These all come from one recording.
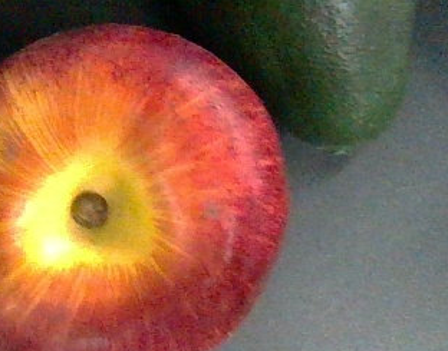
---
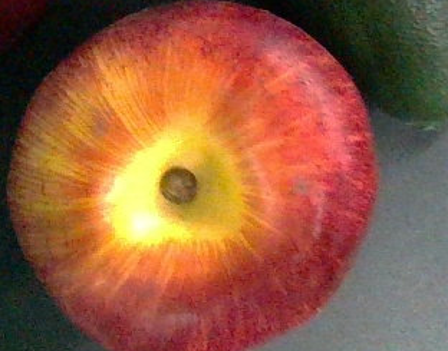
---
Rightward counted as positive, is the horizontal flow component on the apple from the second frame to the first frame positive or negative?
negative

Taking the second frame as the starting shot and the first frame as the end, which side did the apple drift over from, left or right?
right

